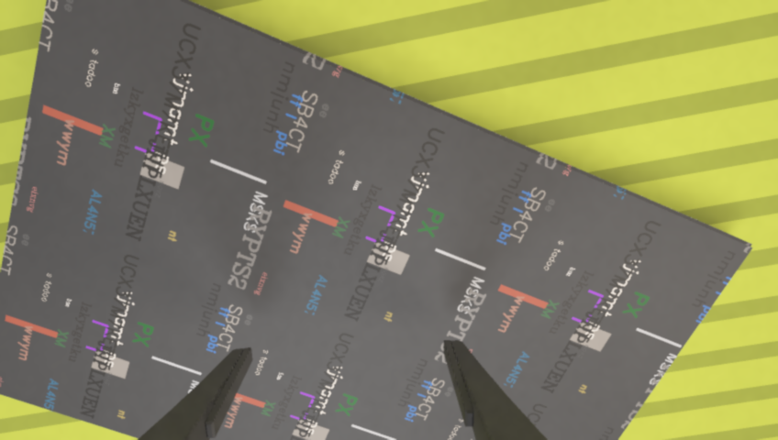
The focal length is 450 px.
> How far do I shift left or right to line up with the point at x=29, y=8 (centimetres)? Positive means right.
-9.5
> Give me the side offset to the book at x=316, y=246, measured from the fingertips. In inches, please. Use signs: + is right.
-0.4
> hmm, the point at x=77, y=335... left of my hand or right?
left
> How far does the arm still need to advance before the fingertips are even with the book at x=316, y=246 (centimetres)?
1.2
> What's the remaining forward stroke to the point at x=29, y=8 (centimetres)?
2.2
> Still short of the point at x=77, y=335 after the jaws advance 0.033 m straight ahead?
no
